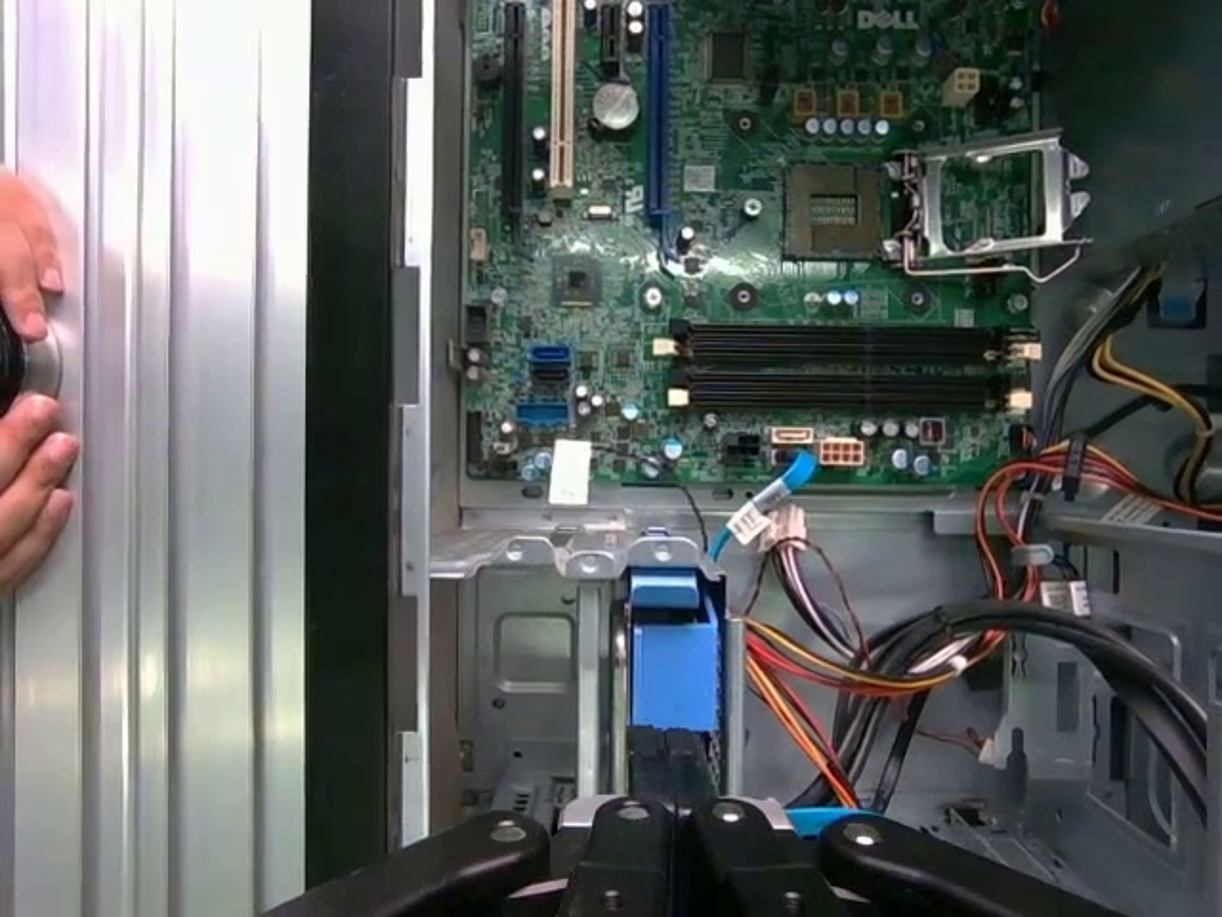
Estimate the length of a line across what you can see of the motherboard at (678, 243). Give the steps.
True span ≈ 22.2 cm
Endpoints: (468, 243), (978, 243)
Span in pixels = 978 - 468 = 510 px
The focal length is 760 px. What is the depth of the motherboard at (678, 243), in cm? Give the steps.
Distance from the camera = focal length * true span / span in pixels = 760 * 22.2 / 510 = 33.1 cm
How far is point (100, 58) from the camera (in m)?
0.343
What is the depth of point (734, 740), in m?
0.196
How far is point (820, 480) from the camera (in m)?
0.331
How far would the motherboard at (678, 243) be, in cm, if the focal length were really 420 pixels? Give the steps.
Distance from the camera = focal length * true span / span in pixels = 420 * 22.2 / 510 = 18.3 cm
